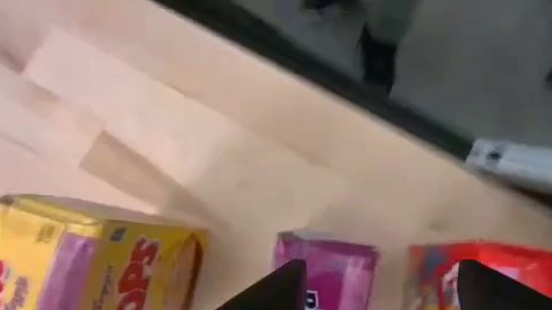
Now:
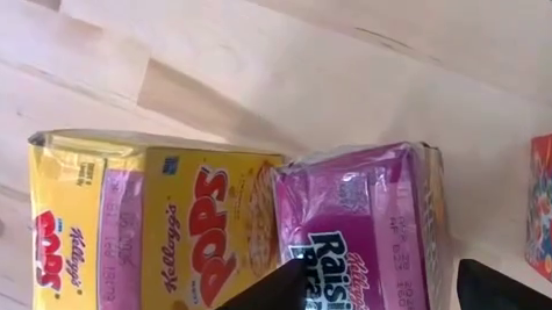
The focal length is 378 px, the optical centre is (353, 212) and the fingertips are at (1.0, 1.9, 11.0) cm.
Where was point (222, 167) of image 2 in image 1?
[156, 238]
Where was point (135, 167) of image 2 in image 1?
[91, 234]
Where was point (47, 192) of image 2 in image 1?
[4, 244]
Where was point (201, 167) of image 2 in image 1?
[140, 237]
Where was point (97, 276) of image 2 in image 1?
out of view
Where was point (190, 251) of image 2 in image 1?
[114, 306]
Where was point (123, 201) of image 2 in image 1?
[74, 260]
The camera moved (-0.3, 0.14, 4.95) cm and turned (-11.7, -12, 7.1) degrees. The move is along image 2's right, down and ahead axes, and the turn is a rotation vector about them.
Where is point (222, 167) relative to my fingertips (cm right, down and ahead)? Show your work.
Match in image 1: (156, 238)
Lens distortion: small
With the camera's turn undone = (156, 238) rotated by (11.7, 12, -7.1) degrees = (248, 179)
Shift in x = 248 − 222 = 26 px
Pixels from centre = 248 − 353 = -105 px
Depth = (focal length × move right − pixels from centre × move ahead) ÷ shift = (378 × (-0.3) − (-105) × 4.95) ÷ 26 = (-113.4 − (-519.75)) ÷ 26 = 406.35 ÷ 26 = 15.6 cm
Right of the camera = (x − centre x) × depth ÷ focal length = (222 − 353) × 15.6 ÷ 378 = -5.4 cm
Down from the camera = (y − centre y) × depth ÷ focal length = (167 − 212) × 15.6 ÷ 378 = -1.9 cm
Offset = (right, down, depth) − fingertips = (-5.4, -1.9, 15.6) − (1.0, 1.9, 11.0) = (-6.4, -3.8, 4.6) cm
Would closing now pinch that exact spot? no
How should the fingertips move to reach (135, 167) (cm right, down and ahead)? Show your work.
Match in image 1: (91, 234)
Lens distortion: small
With the camera's turn undone = (91, 234) rotated by (11.7, 12, -7.1) degrees = (194, 183)
Shift in x = 194 − 135 = 59 px
Pixels from centre = 194 − 353 = -159 px
Depth = (focal length × move right − pixels from centre × move ahead) ÷ shift = (378 × (-0.3) − (-159) × 4.95) ÷ 59 = (-113.4 − (-787.05)) ÷ 59 = 673.65 ÷ 59 = 11.4 cm
Right of the camera = (x − centre x) × depth ÷ focal length = (135 − 353) × 11.4 ÷ 378 = -6.6 cm
Down from the camera = (y − centre y) × depth ÷ focal length = (167 − 212) × 11.4 ÷ 378 = -1.4 cm
Offset = (right, down, depth) − fingertips = (-6.6, -1.4, 11.4) − (1.0, 1.9, 11.0) = (-7.6, -3.3, 0.4) cm
Would closing now pinch that exact spot? no
